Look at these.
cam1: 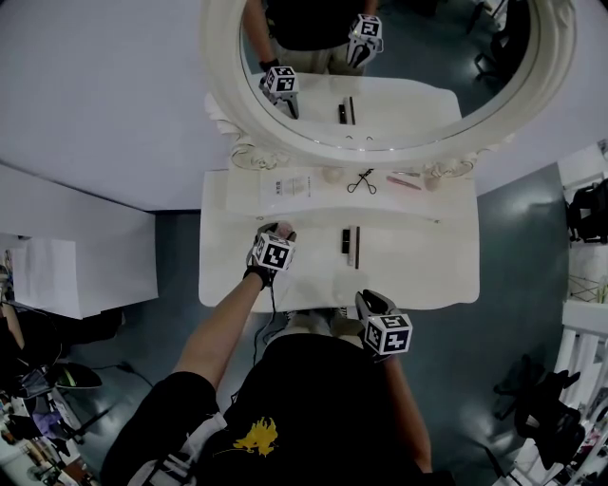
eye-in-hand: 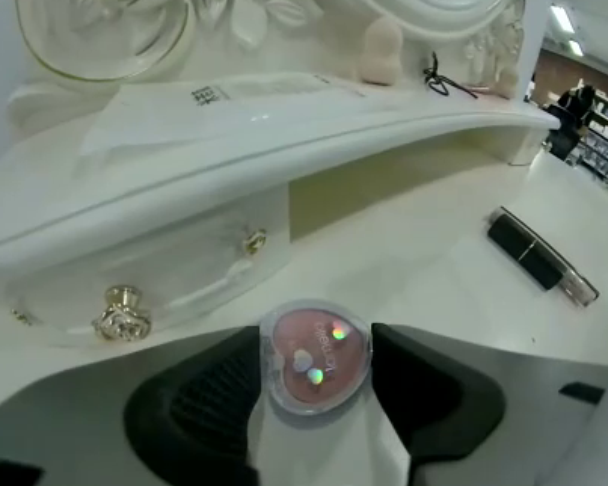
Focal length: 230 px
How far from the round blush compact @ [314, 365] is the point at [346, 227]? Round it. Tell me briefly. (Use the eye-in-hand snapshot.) Straight line: 11 cm.
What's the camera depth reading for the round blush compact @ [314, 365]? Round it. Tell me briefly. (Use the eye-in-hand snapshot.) 10 cm or so.
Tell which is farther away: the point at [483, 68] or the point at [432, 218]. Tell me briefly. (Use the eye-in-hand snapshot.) the point at [483, 68]
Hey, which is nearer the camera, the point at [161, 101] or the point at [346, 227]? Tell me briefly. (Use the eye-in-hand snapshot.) The point at [161, 101] is the nearer one.
